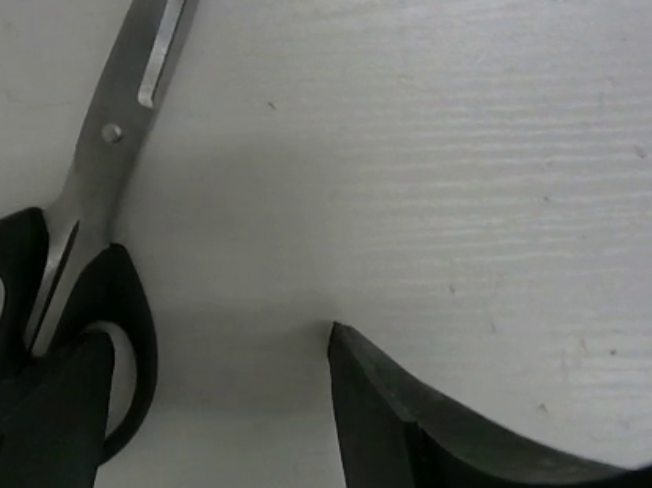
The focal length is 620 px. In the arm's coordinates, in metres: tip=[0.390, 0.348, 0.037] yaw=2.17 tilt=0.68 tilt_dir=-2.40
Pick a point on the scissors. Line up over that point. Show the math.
Scissors: at (69, 280)
Going straight down, the gripper lands at: (222, 335)
Offset right in the image ≈ -0.035 m
Offset up in the image ≈ 0.016 m
Image right, in the arm's axes = (cos(yaw), sin(yaw)) = (cos(2.17), sin(2.17)) = (-0.564, 0.826)
Image up, in the arm's axes = (-sin(yaw), cos(yaw)) = (-0.826, -0.564)
Move = offset right * image right + offset up * image up = -0.035 * (-0.564, 0.826) + 0.016 * (-0.826, -0.564) = (0.007, -0.038) m
Target = tip + move = (0.390, 0.348) + (0.007, -0.038) = (0.397, 0.310) m
Distance to move = sqrt(0.007^2 + (-0.038)^2) = 0.039 m
Lined up to begin with (within 0.02 m)? 0.039 >= 0.02, so no
